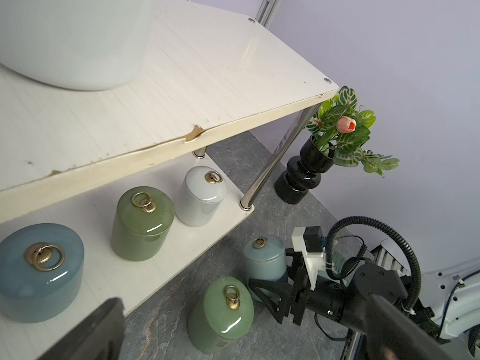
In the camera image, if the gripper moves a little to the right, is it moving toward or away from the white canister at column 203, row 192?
Away from

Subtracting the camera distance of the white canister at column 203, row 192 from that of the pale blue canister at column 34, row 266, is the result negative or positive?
Negative

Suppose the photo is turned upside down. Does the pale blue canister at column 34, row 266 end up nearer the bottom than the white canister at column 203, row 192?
No

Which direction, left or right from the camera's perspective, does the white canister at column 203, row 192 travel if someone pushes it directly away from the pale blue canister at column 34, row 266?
Right

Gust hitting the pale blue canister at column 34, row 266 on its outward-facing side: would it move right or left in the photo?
Right

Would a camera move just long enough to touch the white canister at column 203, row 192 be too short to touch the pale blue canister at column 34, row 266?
No

